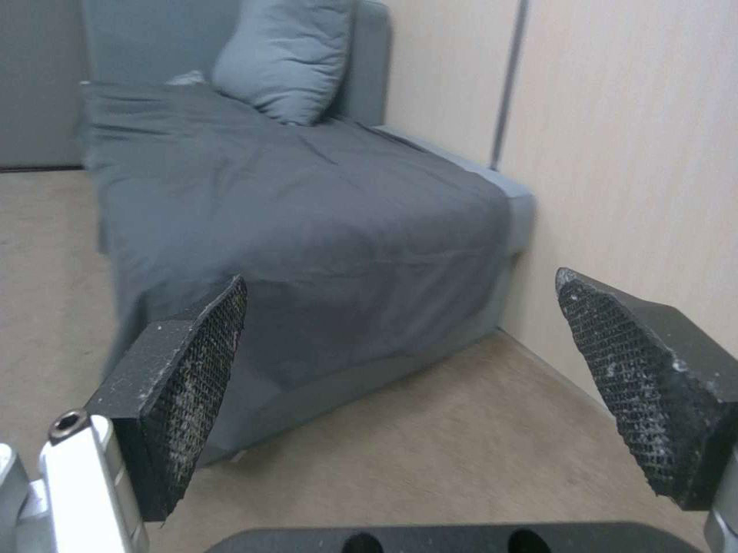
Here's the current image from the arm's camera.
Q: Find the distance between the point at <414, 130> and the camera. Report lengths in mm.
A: 1148 mm.
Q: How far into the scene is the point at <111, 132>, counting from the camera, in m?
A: 0.702 m.
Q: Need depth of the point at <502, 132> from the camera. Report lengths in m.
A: 0.913 m.
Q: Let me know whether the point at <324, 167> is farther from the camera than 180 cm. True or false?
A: False.
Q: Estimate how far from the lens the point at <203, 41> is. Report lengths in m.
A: 1.543 m.
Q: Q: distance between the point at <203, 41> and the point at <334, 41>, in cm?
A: 80.5 cm.
